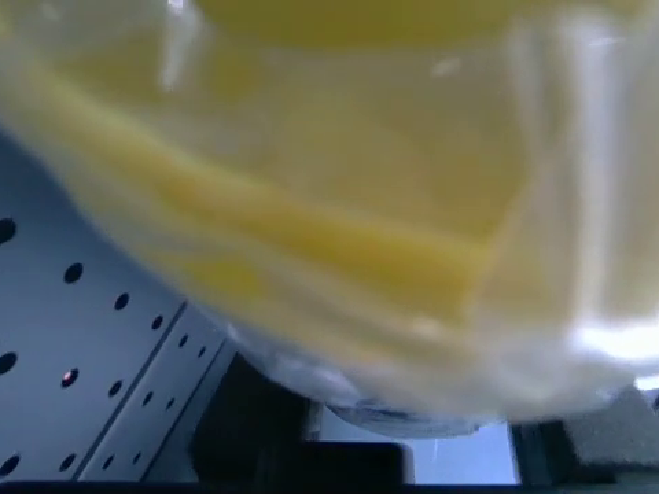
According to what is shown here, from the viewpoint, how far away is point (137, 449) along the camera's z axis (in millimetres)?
185

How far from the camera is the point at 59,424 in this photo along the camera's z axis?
0.142m

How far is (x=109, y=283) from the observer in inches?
5.27

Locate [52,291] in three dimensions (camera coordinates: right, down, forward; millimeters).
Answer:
(-69, 11, 117)

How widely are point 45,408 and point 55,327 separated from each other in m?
0.028

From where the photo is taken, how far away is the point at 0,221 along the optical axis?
98 mm

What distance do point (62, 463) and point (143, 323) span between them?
51 millimetres

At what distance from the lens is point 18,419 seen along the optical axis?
126 mm

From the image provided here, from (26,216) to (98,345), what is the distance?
5.4 cm

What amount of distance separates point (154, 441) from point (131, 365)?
53 millimetres

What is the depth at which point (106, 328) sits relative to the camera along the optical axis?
142mm

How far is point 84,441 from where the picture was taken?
0.156 m

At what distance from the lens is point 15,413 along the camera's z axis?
124 mm

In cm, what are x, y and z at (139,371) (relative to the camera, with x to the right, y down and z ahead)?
(-6.8, 4.5, 16.6)

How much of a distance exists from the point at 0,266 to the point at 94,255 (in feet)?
0.080

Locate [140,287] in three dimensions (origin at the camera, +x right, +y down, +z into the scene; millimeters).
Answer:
(-59, 13, 147)

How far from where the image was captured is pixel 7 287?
10.6cm
